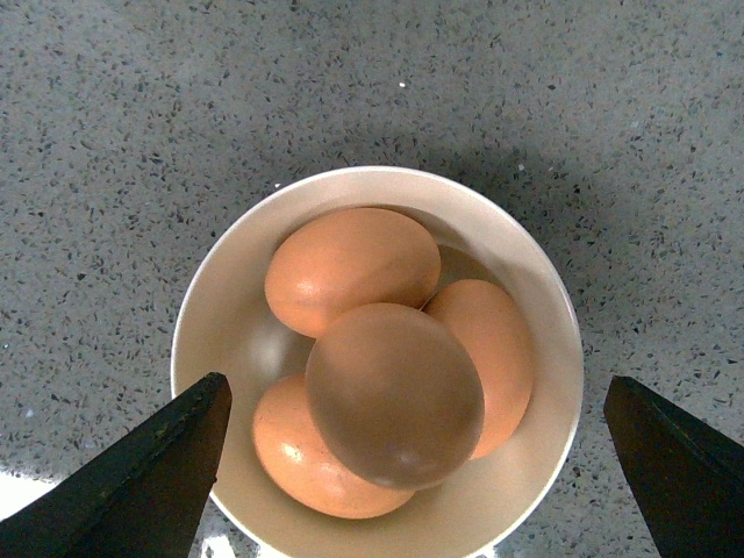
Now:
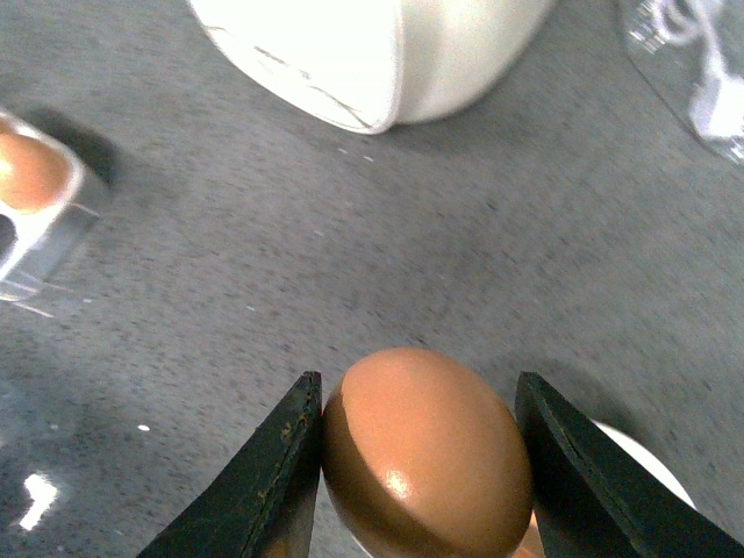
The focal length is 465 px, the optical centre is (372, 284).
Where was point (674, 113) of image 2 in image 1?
out of view
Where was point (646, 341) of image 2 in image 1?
[442, 60]
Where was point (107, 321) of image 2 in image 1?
out of view
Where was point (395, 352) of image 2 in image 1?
moved
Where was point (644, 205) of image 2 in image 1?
out of view
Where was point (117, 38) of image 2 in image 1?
out of view
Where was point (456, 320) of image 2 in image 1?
[187, 120]
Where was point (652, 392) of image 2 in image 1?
[463, 124]
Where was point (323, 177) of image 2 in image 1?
out of view
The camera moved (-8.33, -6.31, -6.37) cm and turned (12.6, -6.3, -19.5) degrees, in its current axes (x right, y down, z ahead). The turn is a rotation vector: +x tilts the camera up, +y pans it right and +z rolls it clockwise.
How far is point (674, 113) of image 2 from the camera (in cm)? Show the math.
In image 1: out of view, so can't triangulate
Depth by eye ≈ 30.4 cm
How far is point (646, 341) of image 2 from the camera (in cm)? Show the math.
In image 1: (442, 60)
Lens distortion: small
With the camera's turn undone = (442, 60) rotated by (-12.6, 6.3, 19.5) degrees = (540, 211)
Parallax in y = 211 − 341 = -130 px
Pixels from centre = 211 − 284 = -73 px
Depth = (focal length × move down − pixels from centre × move ahead) ÷ parallax = (465 × (-6.31) − (-73) × (-6.37)) ÷ (-130) = (-2934.15 − 465.01) ÷ (-130) = -3399.16 ÷ (-130) = 26.1 cm
